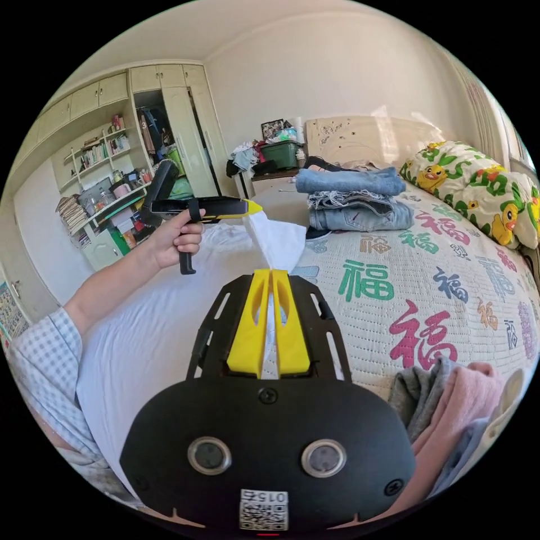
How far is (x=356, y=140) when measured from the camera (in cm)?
142.7

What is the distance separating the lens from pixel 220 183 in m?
2.728

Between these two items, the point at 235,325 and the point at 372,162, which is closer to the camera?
the point at 235,325

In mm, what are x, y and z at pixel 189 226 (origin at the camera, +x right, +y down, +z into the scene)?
(-129, -77, 239)

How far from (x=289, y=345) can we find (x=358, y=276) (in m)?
0.318

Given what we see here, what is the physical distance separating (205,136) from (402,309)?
341.6cm

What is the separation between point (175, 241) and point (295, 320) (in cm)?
24.6

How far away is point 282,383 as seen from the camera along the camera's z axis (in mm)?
48

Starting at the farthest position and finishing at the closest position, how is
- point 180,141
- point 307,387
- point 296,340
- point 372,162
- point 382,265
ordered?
1. point 180,141
2. point 372,162
3. point 382,265
4. point 296,340
5. point 307,387

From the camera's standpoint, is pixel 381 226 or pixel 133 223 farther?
pixel 133 223

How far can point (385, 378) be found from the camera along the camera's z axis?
0.517ft

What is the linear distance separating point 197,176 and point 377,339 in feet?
10.299

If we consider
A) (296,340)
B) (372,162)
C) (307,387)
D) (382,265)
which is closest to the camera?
(307,387)

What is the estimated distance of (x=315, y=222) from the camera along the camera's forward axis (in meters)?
0.480

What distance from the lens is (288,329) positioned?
2.91 inches

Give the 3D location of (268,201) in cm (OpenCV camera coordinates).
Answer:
(0.4, -43.4, 91.8)

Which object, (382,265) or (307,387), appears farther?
(382,265)

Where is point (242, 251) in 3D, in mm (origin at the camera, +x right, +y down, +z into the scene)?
(-77, -65, 480)

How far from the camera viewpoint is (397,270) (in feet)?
0.978

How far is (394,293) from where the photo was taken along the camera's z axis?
259 mm

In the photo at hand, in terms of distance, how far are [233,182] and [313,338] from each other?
11.321ft

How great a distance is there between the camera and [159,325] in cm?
30.7

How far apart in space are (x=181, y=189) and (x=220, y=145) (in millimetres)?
1169
